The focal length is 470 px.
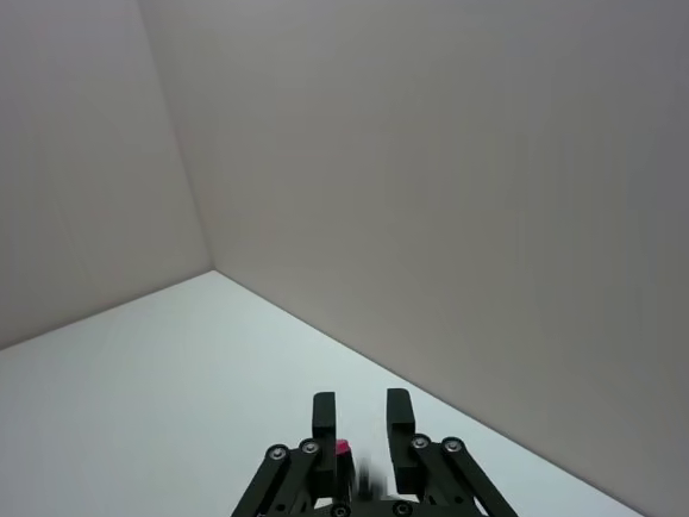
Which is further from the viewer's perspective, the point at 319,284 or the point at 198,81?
the point at 198,81

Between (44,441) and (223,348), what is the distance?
0.232m

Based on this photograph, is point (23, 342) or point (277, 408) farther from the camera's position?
point (23, 342)

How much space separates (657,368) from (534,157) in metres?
0.163

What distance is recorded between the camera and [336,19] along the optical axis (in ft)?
1.417

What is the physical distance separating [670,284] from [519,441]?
22.0 centimetres

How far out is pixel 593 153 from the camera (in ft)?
0.953

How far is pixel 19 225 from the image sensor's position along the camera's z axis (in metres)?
0.741

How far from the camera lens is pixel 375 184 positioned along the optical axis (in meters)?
0.474

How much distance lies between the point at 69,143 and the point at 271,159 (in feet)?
1.240

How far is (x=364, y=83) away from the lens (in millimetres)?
435

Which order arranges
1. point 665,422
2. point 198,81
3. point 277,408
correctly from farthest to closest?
point 198,81
point 277,408
point 665,422

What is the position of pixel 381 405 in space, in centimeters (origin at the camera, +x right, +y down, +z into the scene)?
(4.1, 16.1, 51.0)

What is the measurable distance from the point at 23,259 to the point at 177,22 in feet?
1.468

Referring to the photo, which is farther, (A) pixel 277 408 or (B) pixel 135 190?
(B) pixel 135 190

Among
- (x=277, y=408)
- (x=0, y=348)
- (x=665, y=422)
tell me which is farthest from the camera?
(x=0, y=348)

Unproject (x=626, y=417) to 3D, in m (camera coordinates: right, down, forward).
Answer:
(0.206, 0.116, 0.335)

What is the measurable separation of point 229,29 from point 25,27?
0.344 meters

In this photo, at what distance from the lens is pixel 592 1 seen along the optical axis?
263mm

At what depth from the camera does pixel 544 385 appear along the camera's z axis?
0.388 meters

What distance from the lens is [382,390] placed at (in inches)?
21.09

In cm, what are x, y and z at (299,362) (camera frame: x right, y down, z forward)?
(-5.8, 13.5, 60.5)

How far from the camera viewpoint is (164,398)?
0.578 metres
